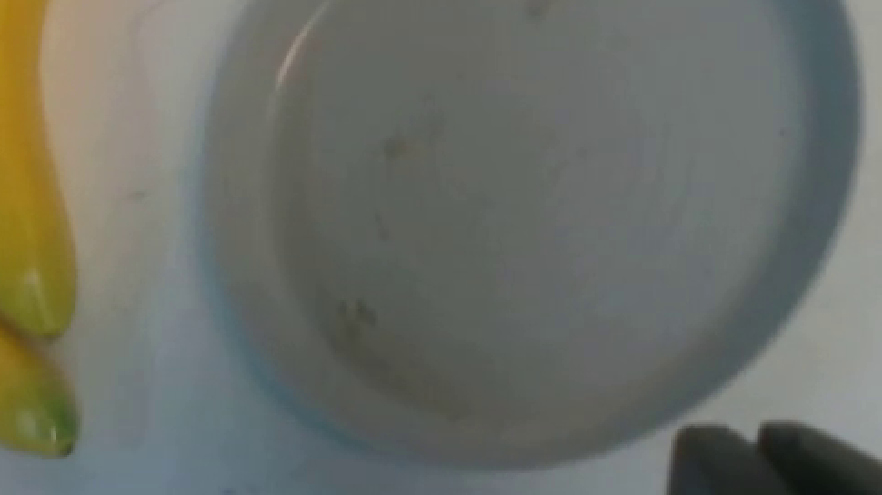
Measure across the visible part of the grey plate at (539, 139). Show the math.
Physical size ≈ 19.3 cm
Opposite edges: (202, 158), (855, 158)
Size in pixels = 855 - 202 = 653 px
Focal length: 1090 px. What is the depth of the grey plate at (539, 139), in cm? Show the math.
Depth = focal length * physical size / size in pixels = 1090 * 19.3 / 653 = 32.2 cm
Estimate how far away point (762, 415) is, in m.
0.28
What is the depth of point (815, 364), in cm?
27.5
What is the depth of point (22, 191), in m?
0.36
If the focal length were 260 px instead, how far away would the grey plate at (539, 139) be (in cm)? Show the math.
Depth = focal length * physical size / size in pixels = 260 * 19.3 / 653 = 7.7 cm
